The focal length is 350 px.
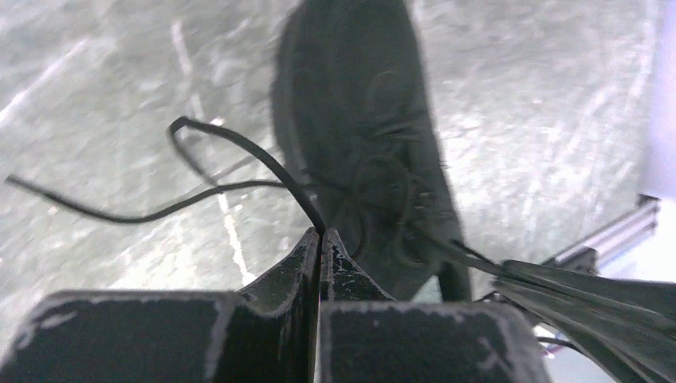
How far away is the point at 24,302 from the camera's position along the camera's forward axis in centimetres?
20.1

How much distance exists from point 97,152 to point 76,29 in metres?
0.067

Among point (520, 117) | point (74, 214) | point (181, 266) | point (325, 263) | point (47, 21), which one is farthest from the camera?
point (520, 117)

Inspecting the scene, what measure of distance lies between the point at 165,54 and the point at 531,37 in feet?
1.110

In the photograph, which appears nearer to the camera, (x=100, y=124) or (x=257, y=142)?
(x=100, y=124)

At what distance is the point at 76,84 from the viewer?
0.618ft

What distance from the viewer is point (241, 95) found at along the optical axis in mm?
230

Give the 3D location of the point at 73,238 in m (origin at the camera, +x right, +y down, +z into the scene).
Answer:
(-0.158, 0.027, 0.204)

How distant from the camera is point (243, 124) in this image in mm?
235

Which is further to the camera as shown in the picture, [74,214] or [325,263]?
[74,214]

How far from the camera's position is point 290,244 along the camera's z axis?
0.894ft

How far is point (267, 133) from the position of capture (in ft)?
0.801

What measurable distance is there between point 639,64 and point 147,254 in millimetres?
609

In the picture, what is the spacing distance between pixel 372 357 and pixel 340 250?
8.3cm

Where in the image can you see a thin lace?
(239, 148)

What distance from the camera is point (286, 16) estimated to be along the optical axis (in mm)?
231

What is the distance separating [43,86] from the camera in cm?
18.3

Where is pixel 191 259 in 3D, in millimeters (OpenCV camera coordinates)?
(-102, 46, 240)
